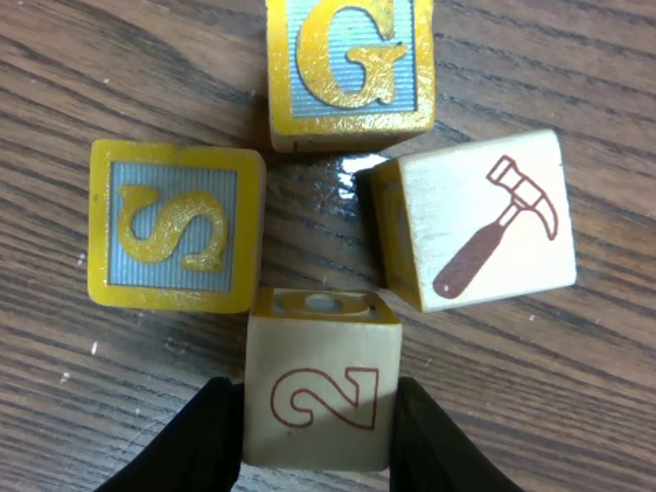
Q: What planar move lines the claw up with the yellow cube at pixel (x=178, y=196), no forward motion?
A: 2.1 centimeters to the left, then 4.6 centimeters up
Q: Depth of the yellow cube at pixel (x=178, y=196) from the viewer?
A: 7.9 centimeters
